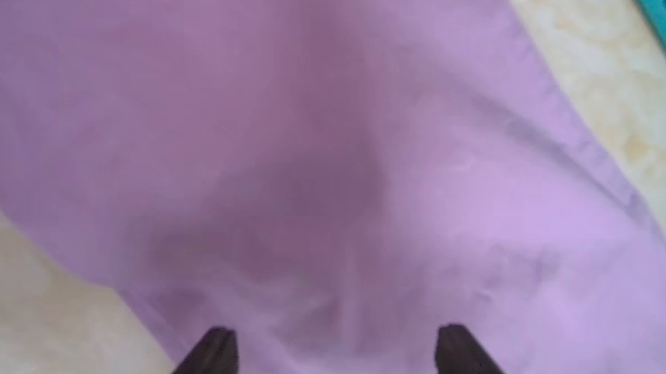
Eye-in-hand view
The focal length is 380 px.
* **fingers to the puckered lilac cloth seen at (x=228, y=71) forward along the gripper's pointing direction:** 6 centimetres
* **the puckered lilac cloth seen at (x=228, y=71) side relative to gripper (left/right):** left
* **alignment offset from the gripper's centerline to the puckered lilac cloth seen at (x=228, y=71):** left: 4 centimetres and up: 5 centimetres
